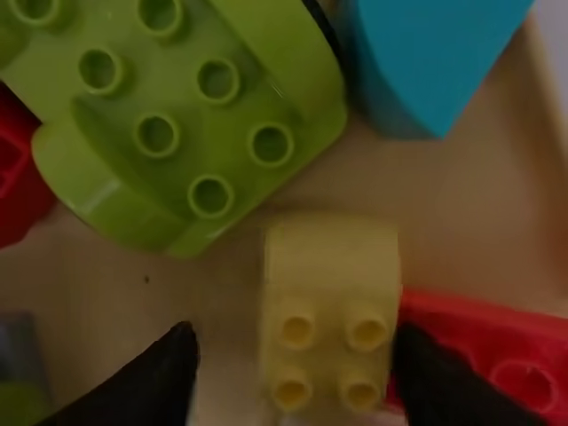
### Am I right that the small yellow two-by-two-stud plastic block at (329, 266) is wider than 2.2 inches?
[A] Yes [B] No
B

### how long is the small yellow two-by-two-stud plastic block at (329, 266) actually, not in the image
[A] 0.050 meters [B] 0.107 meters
A

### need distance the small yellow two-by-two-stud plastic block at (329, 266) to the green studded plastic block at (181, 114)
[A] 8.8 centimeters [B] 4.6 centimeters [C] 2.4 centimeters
B

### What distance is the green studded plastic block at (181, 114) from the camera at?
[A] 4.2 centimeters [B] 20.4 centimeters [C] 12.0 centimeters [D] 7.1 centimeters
D

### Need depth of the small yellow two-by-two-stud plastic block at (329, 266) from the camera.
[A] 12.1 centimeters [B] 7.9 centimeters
B

